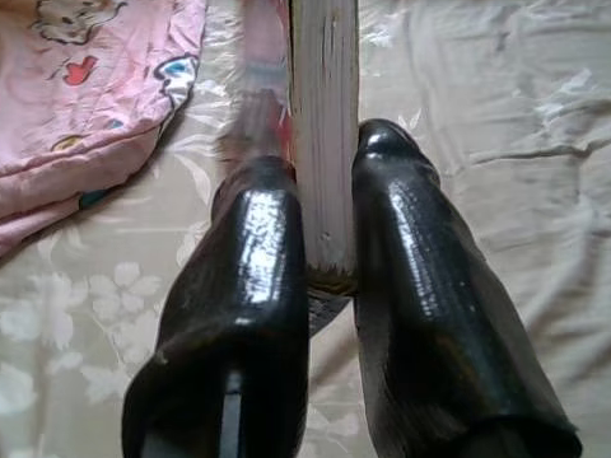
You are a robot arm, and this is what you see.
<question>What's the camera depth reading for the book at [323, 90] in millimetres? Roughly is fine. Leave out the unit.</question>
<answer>72</answer>
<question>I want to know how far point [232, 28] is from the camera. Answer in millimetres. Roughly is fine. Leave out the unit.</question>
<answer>875</answer>
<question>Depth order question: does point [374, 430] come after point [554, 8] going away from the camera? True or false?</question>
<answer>False.</answer>
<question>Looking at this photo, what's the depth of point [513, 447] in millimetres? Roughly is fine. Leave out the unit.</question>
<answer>66</answer>
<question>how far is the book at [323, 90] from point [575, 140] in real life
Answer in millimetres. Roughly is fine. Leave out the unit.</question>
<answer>627</answer>
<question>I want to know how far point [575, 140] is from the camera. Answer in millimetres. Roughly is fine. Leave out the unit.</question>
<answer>603</answer>
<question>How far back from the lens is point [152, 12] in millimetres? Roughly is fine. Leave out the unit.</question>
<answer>896</answer>
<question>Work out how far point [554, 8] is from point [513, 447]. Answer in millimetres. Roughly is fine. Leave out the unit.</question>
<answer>904</answer>
